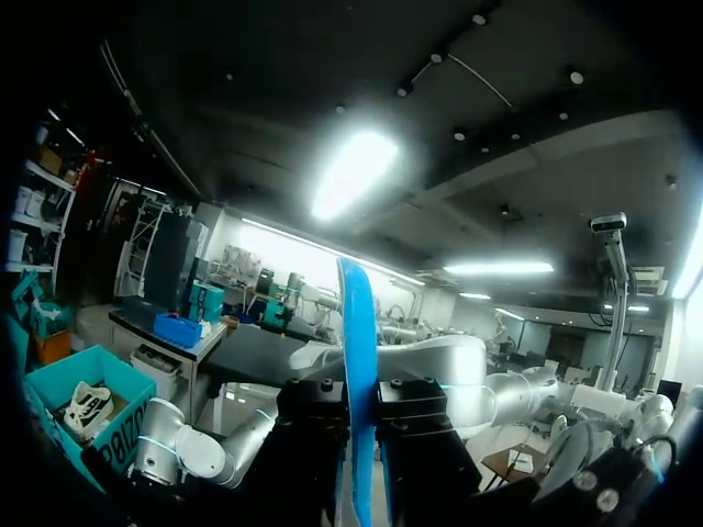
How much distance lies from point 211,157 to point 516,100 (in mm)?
3268

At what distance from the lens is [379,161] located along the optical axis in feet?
5.06

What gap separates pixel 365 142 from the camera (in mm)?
1401

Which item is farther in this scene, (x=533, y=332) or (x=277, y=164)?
(x=533, y=332)

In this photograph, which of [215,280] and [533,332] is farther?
[533,332]

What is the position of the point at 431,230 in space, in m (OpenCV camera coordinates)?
(0.959, -0.533, 2.956)

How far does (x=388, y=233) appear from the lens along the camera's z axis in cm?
352.2

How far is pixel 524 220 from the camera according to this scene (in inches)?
79.75

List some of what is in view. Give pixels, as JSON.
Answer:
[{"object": "insole", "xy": [357, 351]}, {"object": "shoebox", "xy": [44, 384]}]

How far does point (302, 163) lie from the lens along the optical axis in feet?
7.33

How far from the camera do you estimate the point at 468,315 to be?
4560 millimetres

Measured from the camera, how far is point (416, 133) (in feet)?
4.91

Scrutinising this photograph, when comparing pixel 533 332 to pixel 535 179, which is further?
pixel 533 332

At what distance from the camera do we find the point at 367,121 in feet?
4.97

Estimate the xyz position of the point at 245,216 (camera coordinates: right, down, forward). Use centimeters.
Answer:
(-200.6, -94.0, 367.4)

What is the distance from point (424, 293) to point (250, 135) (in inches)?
161.19

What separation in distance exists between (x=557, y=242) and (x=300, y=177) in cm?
326.7

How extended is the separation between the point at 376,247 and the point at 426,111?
2966mm
